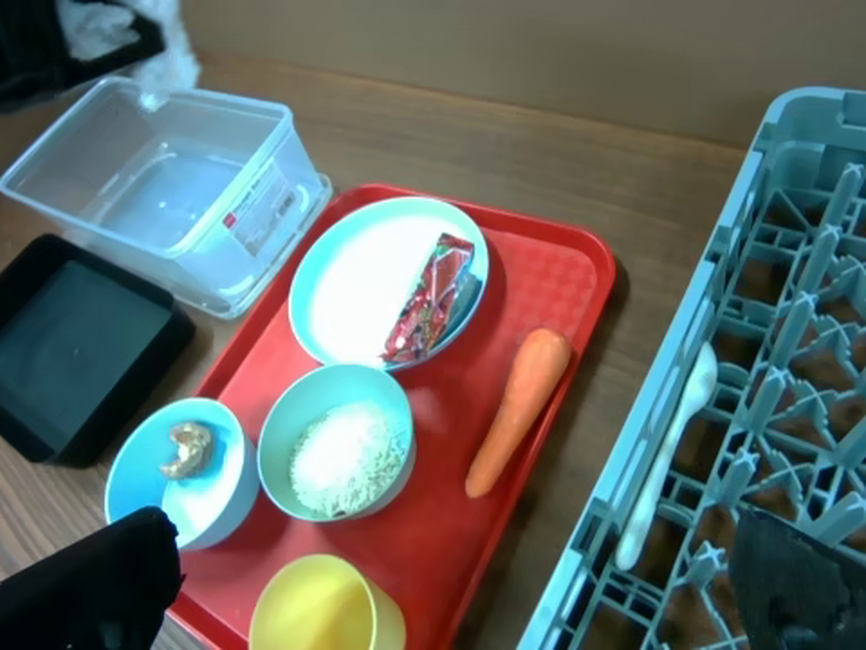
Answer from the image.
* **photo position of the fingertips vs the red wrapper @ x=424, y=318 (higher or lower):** Lower.
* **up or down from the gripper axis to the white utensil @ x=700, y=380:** Down.
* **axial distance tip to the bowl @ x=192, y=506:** 289 mm.
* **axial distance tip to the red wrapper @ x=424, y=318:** 366 mm.
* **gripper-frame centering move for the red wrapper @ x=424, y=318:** Left: 25 mm / down: 124 mm.
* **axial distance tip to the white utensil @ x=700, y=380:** 255 mm.
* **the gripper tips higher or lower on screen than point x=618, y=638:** Higher.
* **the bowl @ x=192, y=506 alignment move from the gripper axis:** Left: 210 mm / down: 255 mm.
